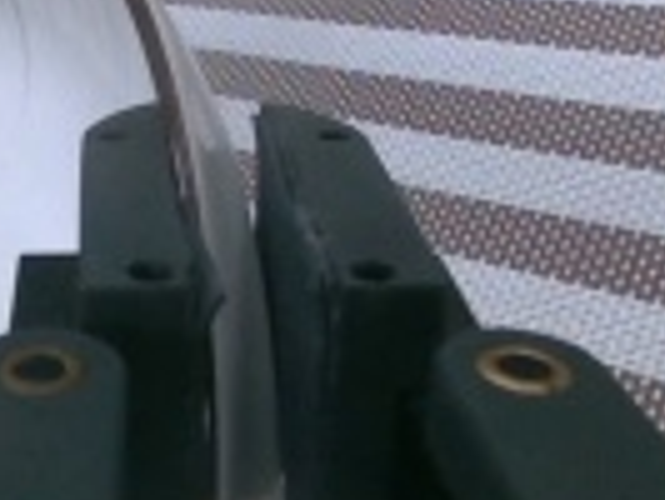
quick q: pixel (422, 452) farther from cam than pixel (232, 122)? No.
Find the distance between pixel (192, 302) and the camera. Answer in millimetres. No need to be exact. 77 mm.
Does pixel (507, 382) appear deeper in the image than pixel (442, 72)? No.
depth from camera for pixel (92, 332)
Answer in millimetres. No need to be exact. 76 mm.
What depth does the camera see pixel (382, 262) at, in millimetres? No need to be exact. 81 mm.
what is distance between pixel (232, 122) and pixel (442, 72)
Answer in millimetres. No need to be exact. 42 mm.
